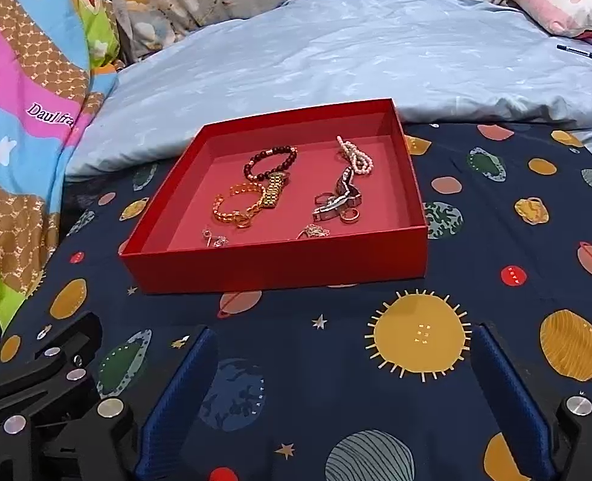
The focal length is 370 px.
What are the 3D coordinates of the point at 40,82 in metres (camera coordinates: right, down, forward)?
(-0.546, -0.318, 0.597)

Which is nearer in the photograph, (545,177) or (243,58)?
(545,177)

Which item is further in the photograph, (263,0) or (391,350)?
(263,0)

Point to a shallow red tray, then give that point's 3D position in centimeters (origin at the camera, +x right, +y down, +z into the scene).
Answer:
[281,264], at (-1.0, 1.7, 27.2)

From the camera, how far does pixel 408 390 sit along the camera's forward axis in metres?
0.209

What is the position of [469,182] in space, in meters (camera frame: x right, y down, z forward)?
(0.172, -0.058, 0.343)

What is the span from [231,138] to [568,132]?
46.8 centimetres

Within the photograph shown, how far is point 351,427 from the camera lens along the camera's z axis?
20.1 centimetres

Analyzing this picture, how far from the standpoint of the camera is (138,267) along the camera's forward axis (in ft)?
0.960

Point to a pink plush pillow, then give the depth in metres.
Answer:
[577,2], 0.595 metres

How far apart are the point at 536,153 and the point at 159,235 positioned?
0.422 meters

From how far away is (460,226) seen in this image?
0.985 feet

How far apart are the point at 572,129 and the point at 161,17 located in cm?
124.7

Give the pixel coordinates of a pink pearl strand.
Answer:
(354,155)

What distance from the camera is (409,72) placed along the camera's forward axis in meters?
0.522

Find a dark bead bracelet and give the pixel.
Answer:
(272, 162)

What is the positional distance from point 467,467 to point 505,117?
0.427 meters

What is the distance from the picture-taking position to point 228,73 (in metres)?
0.673

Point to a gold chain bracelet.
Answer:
(240,204)

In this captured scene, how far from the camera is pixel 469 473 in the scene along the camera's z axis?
160 millimetres

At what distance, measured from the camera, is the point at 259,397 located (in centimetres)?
22.9

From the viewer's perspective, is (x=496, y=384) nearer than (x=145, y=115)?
Yes
